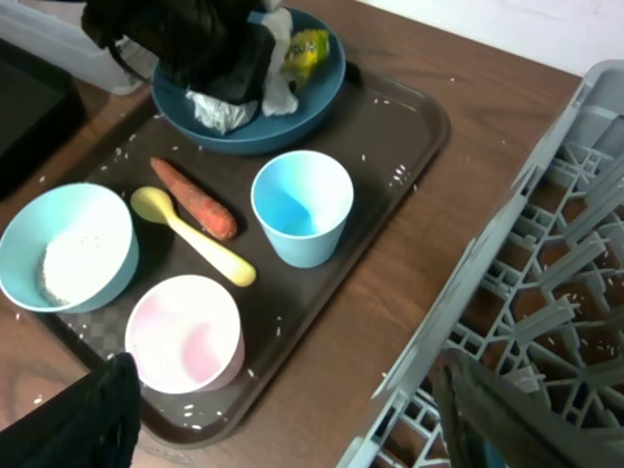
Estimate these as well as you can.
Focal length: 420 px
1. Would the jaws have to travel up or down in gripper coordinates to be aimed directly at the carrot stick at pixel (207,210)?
down
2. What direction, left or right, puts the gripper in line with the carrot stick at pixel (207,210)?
left
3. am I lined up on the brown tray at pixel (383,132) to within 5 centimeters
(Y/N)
N
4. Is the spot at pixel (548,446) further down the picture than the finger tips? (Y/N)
Y
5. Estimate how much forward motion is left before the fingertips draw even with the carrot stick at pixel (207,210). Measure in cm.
28.5
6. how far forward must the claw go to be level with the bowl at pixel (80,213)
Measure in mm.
298
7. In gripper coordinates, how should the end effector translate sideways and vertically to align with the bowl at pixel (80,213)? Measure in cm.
left 19.1, then down 7.8
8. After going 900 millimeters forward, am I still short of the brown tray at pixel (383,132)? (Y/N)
N
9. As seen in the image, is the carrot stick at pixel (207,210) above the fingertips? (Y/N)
Y
